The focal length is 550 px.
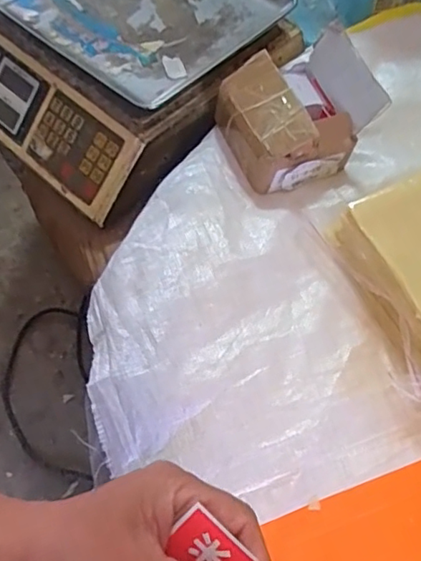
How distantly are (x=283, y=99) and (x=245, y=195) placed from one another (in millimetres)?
93

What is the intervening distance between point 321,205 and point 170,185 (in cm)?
14.4

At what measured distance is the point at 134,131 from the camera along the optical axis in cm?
55.3

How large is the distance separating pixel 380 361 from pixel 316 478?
0.114 m

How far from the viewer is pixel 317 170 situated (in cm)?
52.7

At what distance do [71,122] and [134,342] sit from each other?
0.270 m

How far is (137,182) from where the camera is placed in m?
0.566

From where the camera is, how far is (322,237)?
1.661 feet

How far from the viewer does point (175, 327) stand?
17.26 inches

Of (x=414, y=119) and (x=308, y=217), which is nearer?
(x=308, y=217)

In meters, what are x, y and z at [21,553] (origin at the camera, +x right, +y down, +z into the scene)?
(-0.081, 0.117, 0.234)

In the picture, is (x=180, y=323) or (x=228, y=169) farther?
(x=228, y=169)

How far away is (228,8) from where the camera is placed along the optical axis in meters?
0.609

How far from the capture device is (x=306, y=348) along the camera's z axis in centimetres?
45.2

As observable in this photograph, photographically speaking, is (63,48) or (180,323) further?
(63,48)

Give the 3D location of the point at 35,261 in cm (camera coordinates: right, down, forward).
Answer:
(-34.0, -3.6, 108.0)

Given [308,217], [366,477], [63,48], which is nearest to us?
[366,477]

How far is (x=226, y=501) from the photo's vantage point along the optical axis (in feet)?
0.824

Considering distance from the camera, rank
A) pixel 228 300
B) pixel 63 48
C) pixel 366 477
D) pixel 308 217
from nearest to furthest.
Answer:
pixel 366 477, pixel 228 300, pixel 308 217, pixel 63 48

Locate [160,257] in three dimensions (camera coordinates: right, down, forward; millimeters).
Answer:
(-43, -19, 471)

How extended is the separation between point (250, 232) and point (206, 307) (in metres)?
0.087

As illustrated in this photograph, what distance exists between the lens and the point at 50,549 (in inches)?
9.06

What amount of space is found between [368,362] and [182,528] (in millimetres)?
260
